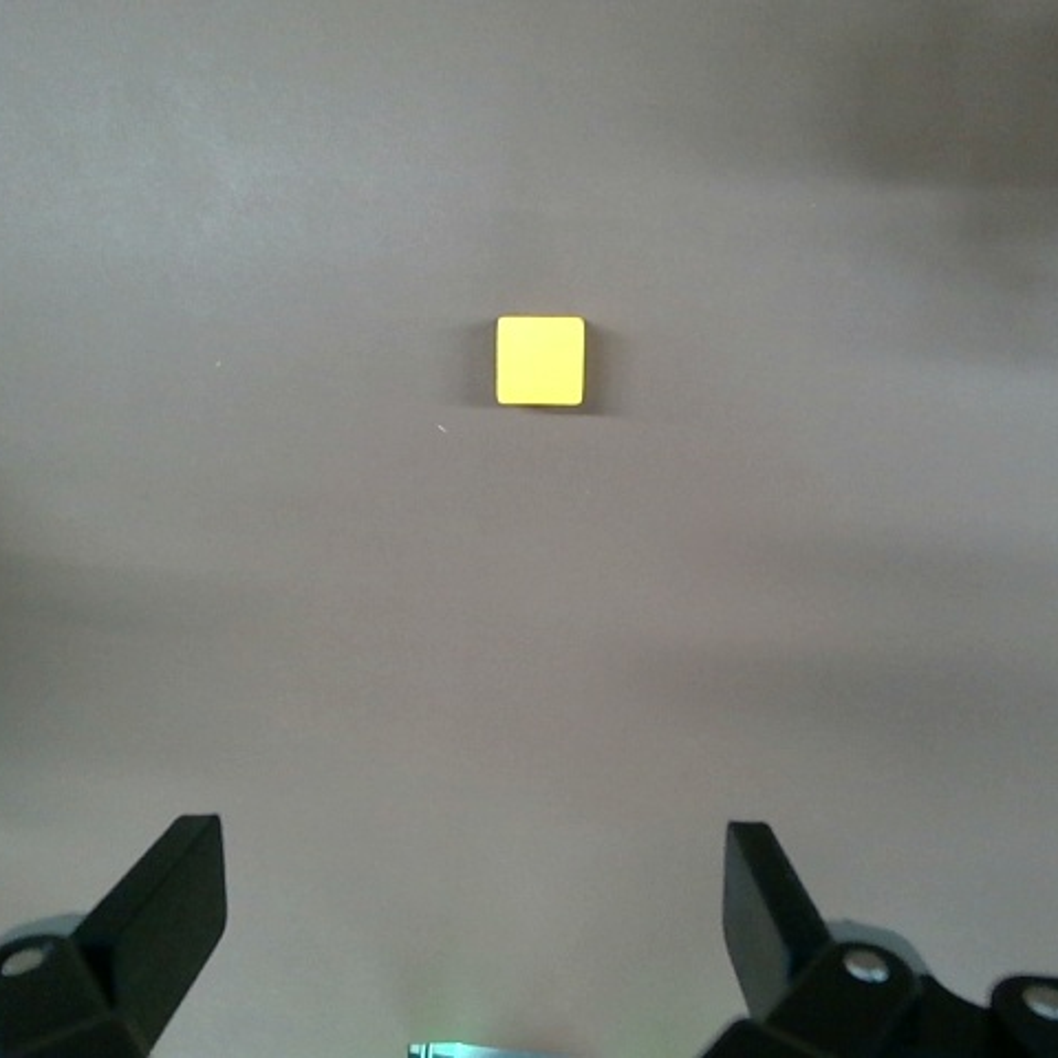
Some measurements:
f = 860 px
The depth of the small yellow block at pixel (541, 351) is 48.7 cm.
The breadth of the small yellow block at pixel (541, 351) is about 4.9 cm.
